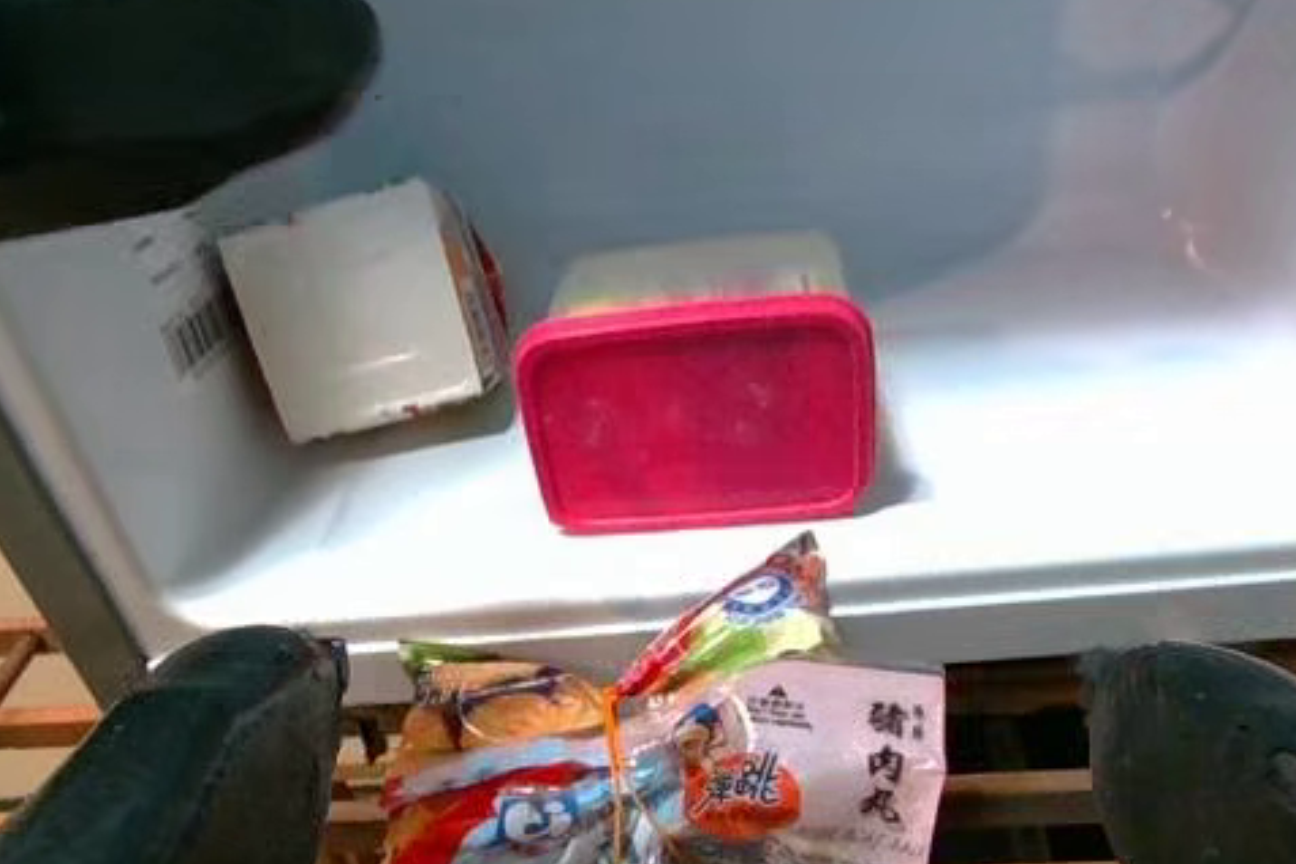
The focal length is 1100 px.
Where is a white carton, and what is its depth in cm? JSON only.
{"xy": [365, 302], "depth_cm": 33.4}
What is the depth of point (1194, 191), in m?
0.382
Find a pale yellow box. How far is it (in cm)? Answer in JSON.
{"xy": [694, 267], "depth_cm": 31.2}
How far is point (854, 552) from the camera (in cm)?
28.7
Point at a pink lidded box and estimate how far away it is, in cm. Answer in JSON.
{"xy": [699, 411], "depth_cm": 29.0}
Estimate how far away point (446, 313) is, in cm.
33.6
